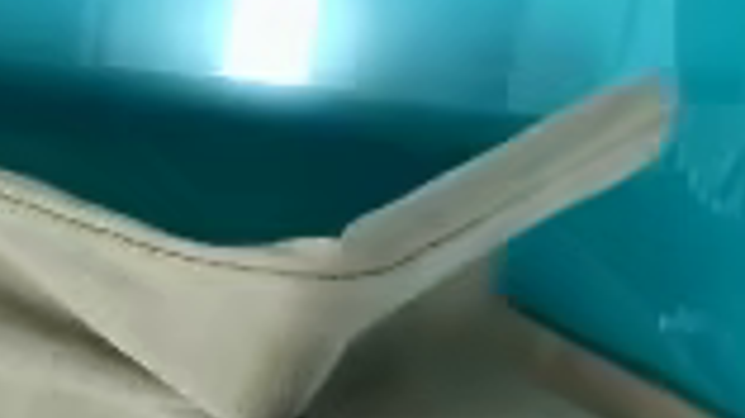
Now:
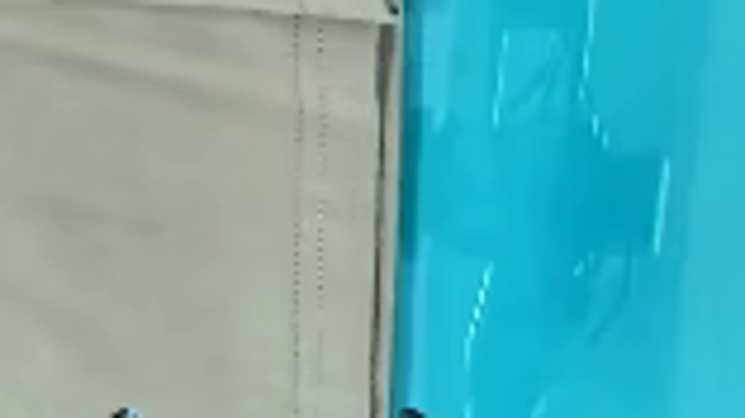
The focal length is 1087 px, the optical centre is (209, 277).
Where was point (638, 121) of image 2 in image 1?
out of view
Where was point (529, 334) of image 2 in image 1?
out of view
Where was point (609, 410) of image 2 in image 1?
out of view
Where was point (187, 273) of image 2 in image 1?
out of view
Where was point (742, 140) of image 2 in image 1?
out of view
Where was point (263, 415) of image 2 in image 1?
out of view
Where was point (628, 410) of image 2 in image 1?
out of view
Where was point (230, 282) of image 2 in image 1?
out of view
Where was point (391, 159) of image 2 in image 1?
out of view
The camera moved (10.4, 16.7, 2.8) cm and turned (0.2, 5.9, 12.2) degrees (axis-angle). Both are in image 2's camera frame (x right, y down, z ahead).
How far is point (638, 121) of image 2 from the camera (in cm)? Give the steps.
In image 1: out of view, so can't triangulate
Estimated depth: about 25.0 cm
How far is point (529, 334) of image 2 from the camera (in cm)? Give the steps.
In image 1: out of view, so can't triangulate
Estimated depth: about 26.9 cm
